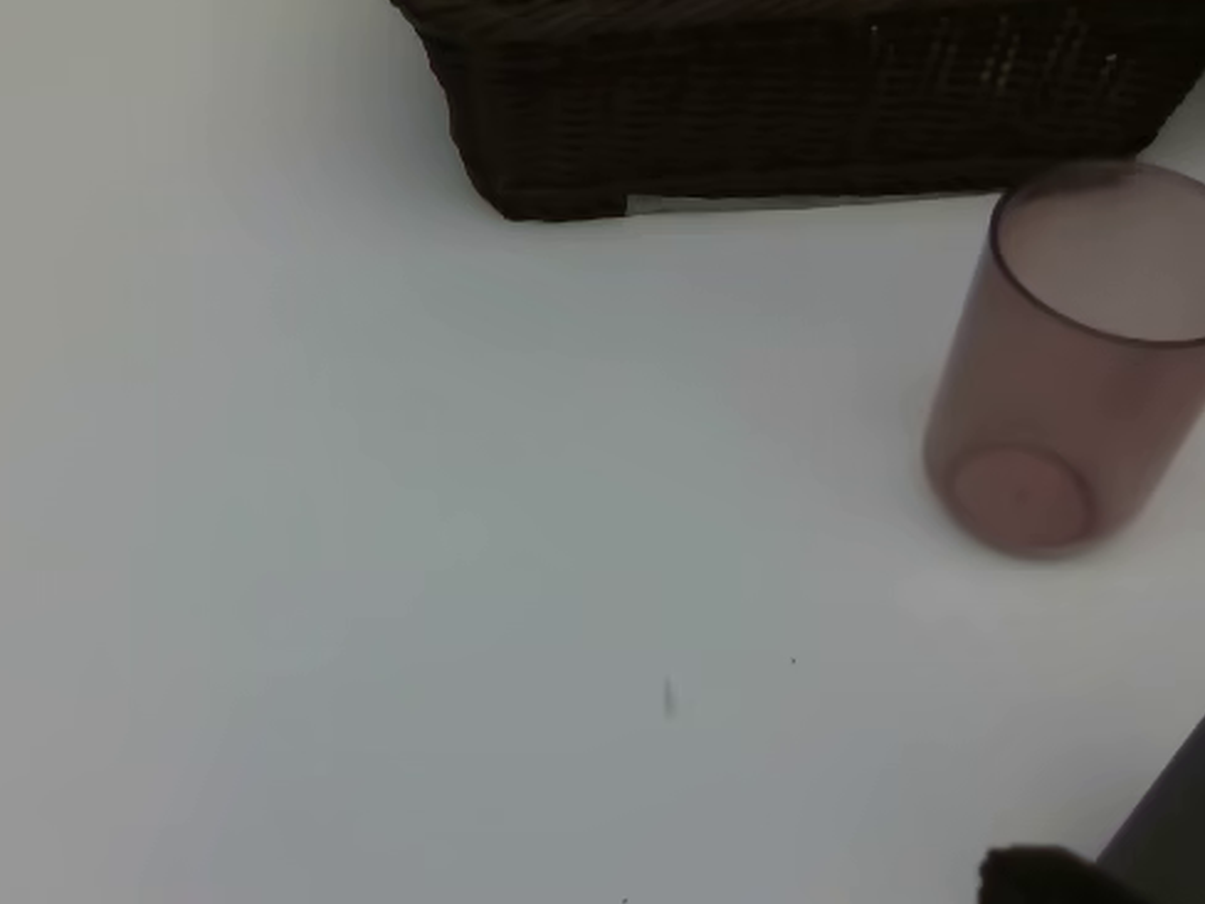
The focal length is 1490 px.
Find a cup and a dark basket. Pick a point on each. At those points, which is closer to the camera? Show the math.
Cup: pixel (1070, 359), depth ≈ 39.2 cm
Dark basket: pixel (793, 90), depth ≈ 50.6 cm
Depths: 39.2 < 50.6
Closer to the camera: cup
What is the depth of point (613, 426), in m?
0.502
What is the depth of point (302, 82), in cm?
62.9
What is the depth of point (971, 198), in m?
0.557
